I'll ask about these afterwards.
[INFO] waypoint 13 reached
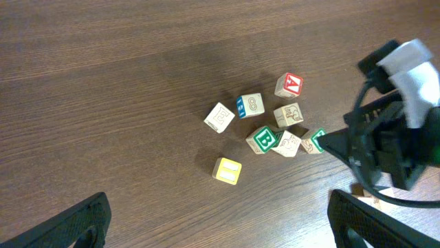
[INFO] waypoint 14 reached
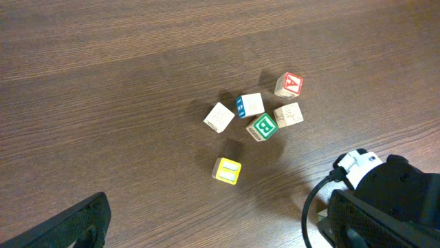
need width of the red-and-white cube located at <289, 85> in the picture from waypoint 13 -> 41 mm
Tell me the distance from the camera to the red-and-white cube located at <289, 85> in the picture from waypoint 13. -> 350 mm
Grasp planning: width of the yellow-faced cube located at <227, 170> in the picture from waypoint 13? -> 36 mm
